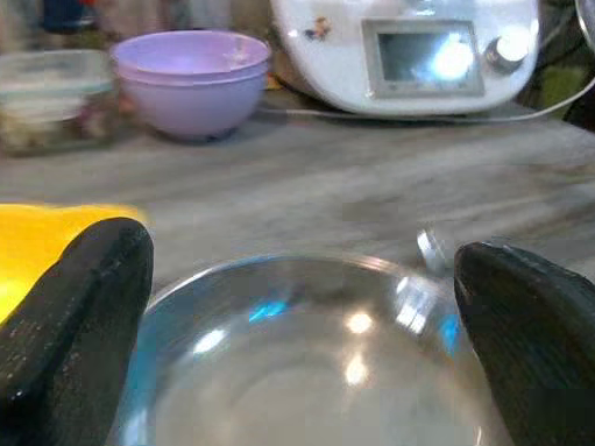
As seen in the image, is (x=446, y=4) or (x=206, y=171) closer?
(x=206, y=171)

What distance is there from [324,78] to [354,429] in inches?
13.77

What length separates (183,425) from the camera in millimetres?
182

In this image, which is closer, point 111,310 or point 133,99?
point 111,310

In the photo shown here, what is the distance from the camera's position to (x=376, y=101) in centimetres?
46.9

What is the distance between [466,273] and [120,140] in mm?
399

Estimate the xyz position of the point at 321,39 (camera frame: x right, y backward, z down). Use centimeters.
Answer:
(2.4, -46.7, -18.2)

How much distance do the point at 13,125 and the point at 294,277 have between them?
0.942 feet

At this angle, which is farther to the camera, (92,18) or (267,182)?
(92,18)

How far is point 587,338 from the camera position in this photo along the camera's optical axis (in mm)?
67

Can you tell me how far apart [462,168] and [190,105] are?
0.240 meters

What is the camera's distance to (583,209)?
36.7 centimetres

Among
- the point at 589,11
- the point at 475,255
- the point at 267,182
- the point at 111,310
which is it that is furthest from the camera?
the point at 267,182

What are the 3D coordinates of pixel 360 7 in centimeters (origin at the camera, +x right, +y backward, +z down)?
(6.4, -48.3, -22.0)

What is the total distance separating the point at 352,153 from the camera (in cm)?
43.3

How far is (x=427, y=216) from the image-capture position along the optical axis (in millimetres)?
344

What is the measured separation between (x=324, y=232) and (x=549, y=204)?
182 millimetres

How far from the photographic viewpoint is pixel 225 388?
7.87 inches

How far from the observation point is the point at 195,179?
0.374 m

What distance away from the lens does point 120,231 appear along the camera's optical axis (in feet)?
0.290

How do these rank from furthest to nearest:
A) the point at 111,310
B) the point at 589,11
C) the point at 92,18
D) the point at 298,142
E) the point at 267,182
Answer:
1. the point at 92,18
2. the point at 298,142
3. the point at 267,182
4. the point at 589,11
5. the point at 111,310

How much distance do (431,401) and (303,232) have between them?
0.473ft

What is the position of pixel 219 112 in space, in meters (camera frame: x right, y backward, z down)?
(-0.068, -0.409, -0.097)
